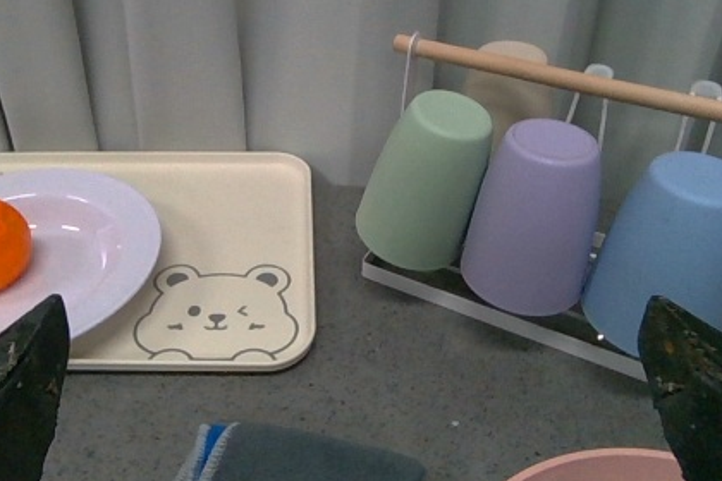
Q1. How close are the fingertips to the cup rack at (523, 66), distance-wise?
A1. 41.9 centimeters

